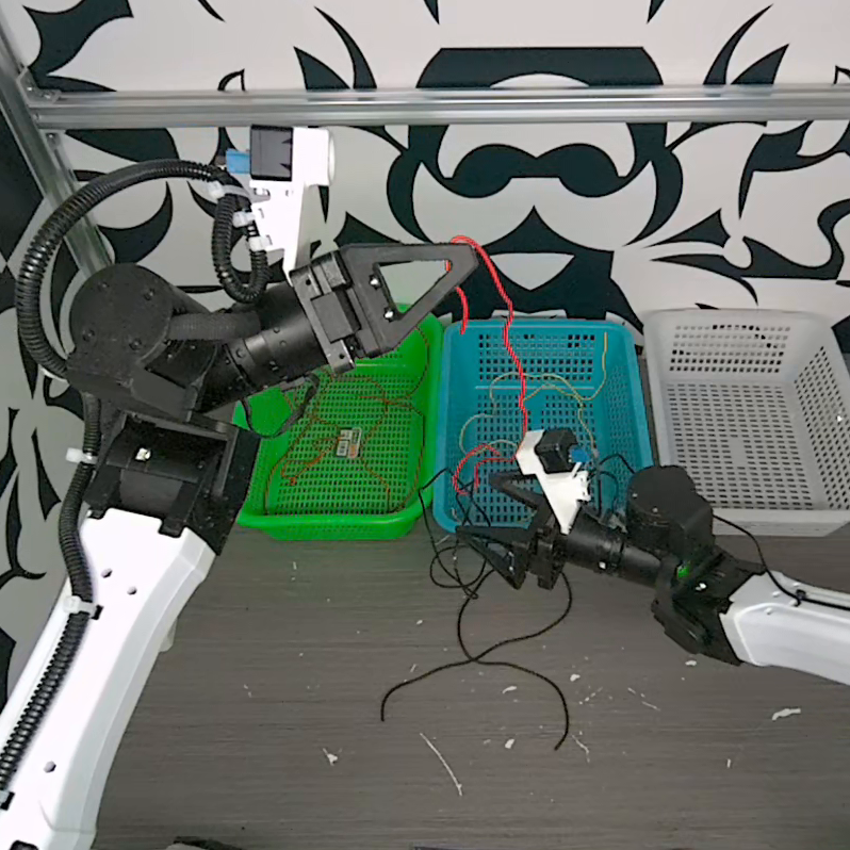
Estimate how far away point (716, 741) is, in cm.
87.1
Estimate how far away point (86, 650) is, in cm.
42.7
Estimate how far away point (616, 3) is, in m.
0.887
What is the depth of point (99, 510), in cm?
46.7
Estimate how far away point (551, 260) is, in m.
1.153
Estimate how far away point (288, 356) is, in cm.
48.9
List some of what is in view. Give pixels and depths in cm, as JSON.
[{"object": "white plastic basket", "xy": [762, 420], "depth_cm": 116.3}]
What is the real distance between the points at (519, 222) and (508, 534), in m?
0.547
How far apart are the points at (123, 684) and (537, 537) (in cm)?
37.3
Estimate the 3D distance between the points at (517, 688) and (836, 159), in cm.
77.6
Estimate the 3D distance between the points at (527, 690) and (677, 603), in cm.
30.0
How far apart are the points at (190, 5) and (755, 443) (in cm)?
88.7
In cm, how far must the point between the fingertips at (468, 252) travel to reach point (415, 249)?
3.3
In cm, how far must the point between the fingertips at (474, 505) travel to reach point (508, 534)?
7.9
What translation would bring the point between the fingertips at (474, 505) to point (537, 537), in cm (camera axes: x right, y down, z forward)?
5.8, 2.3, -6.9
